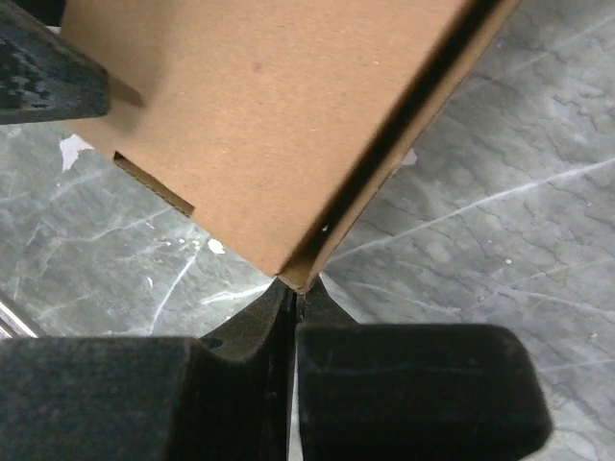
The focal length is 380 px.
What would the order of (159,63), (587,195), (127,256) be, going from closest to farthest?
(159,63), (587,195), (127,256)

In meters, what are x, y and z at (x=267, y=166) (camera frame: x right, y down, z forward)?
(-0.012, -0.016, 0.098)

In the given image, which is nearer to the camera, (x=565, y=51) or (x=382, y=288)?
(x=565, y=51)

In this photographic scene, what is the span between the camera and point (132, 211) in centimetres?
18.3

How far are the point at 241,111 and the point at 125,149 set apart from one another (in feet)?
0.130

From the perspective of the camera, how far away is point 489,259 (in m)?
0.144

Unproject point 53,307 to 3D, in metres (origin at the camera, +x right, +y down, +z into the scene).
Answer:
(-0.155, 0.047, 0.221)

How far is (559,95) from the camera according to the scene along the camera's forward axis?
0.399ft

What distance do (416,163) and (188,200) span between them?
0.082m

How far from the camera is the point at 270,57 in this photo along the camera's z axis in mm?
90

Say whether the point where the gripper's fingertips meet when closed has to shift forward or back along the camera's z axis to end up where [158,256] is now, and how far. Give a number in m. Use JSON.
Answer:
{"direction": "forward", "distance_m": 0.038}

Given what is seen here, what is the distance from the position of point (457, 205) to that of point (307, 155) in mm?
73

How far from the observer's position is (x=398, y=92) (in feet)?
0.275

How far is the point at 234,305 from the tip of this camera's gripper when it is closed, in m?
0.054

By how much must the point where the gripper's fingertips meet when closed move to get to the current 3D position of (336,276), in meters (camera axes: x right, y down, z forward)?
(0.013, 0.004, 0.014)

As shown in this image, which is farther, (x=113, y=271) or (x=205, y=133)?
(x=113, y=271)

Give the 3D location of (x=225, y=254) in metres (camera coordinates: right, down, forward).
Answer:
(-0.042, 0.013, 0.176)

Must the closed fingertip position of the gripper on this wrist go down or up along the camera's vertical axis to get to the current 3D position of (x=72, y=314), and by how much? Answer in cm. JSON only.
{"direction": "down", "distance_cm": 3.4}

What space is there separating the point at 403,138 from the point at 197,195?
0.058 meters

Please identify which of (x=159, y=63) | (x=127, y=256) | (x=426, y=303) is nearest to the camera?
(x=159, y=63)

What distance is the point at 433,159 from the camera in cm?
13.8

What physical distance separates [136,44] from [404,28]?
2.70 inches

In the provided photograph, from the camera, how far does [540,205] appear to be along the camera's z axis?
13.3 centimetres

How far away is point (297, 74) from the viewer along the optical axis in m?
0.089

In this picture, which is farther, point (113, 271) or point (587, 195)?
point (113, 271)

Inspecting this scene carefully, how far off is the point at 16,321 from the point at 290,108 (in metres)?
0.246

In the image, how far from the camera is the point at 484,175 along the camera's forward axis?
0.135m
